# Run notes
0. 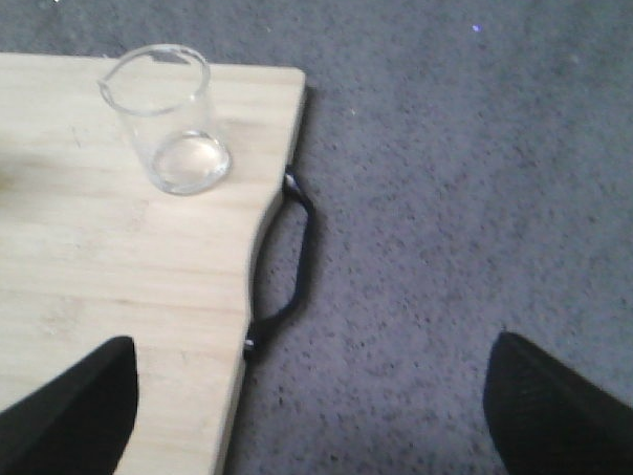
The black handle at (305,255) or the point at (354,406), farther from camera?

black handle at (305,255)

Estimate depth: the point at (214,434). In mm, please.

197

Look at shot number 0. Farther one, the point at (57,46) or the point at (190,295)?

point at (57,46)

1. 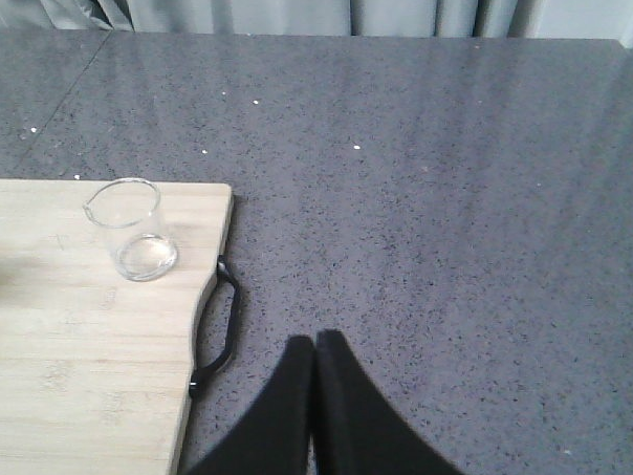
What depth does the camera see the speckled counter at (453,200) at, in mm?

460

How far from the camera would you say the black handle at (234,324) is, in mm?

355

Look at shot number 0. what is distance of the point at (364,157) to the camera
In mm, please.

301

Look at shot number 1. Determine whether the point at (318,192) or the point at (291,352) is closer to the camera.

point at (291,352)

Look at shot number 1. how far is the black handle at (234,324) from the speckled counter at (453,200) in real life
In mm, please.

228

